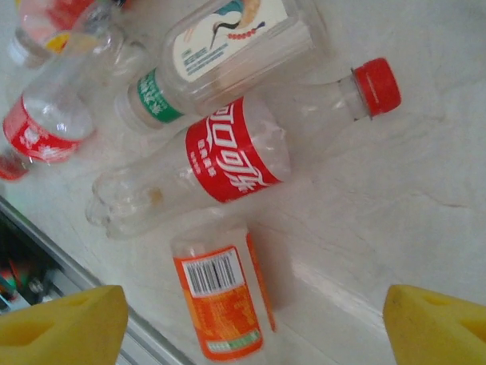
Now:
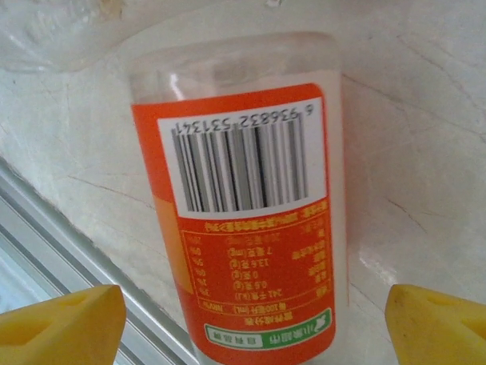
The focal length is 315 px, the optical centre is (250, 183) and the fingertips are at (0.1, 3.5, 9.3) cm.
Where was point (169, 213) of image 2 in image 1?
[189, 296]
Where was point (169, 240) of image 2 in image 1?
[190, 308]
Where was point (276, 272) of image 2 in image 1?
[229, 314]
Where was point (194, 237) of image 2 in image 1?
[199, 305]
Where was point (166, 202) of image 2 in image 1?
[187, 292]
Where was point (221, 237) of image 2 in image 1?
[208, 303]
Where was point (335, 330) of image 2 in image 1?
[264, 341]
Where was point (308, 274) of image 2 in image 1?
[243, 314]
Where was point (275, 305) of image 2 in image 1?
[231, 328]
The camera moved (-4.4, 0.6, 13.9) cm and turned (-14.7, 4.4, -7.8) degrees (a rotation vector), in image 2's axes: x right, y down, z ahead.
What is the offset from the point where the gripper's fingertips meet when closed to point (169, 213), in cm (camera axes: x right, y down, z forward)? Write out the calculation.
Match in image 1: (189, 296)
Lens distortion: small, but the parallax is too slight for a reliable depth
Depth ≈ 7.8 cm
Right of the camera = (x - centre x) · depth / focal length = (169 - 250) · 7.8 / 315 = -2.0 cm
Down from the camera = (y - centre y) · depth / focal length = (213 - 183) · 7.8 / 315 = 0.7 cm
Offset = (right, down, depth) - fingertips = (-2.0, 0.7, 7.8) - (0.1, 3.5, 9.3) = (-2.1, -2.8, -1.5) cm
Would closing now pinch that exact spot? no
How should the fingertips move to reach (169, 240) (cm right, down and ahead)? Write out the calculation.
Match in image 1: (190, 308)
Lens distortion: small, but the parallax is too slight for a reliable depth
Depth ≈ 8.4 cm
Right of the camera = (x - centre x) · depth / focal length = (169 - 250) · 8.4 / 315 = -2.2 cm
Down from the camera = (y - centre y) · depth / focal length = (240 - 183) · 8.4 / 315 = 1.5 cm
Offset = (right, down, depth) - fingertips = (-2.2, 1.5, 8.4) - (0.1, 3.5, 9.3) = (-2.3, -2.0, -0.9) cm
Would closing now pinch that exact spot? no
